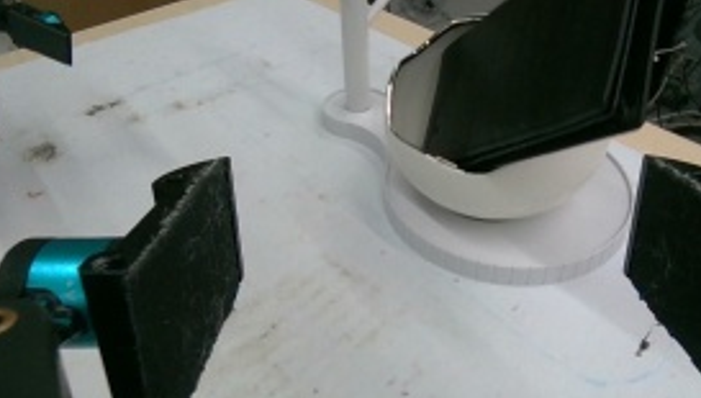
Input: What's the spatial distance between the point at (276, 37) and the point at (255, 237), in centimeters? A rough figure will do.
Output: Best guess: 30 centimeters.
Input: Tell me how far it is between the point at (586, 317) and the point at (186, 62). Measure in centimeters. A rough figure will do.
Output: They're about 44 centimeters apart.
Input: How far is the point at (586, 317) from me, looking through this camera, in centimeters? A rough figure will do.
Output: Maybe 30 centimeters.
